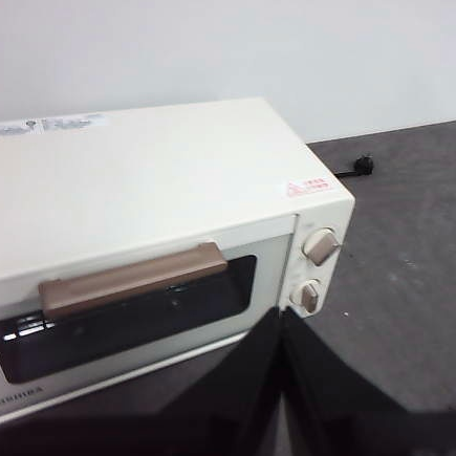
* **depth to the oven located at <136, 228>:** 374 mm
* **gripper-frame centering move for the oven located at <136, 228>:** 114 mm to the left and 61 mm down
